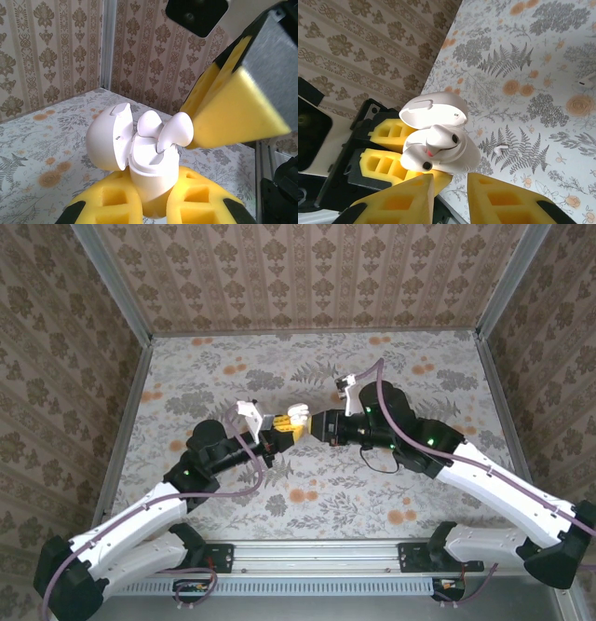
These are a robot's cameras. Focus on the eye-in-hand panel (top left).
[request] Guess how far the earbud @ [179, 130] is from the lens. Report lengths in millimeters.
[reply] That's 75 mm.
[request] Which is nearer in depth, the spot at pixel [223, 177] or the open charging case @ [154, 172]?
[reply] The open charging case @ [154, 172], by the look of it.
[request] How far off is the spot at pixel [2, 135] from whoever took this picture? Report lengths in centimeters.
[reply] 48.7 cm.
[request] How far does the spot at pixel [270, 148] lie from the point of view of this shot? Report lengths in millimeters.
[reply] Estimated at 660 mm.
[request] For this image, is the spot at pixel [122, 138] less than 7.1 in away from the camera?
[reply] Yes.
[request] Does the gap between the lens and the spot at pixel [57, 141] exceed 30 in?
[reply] No.
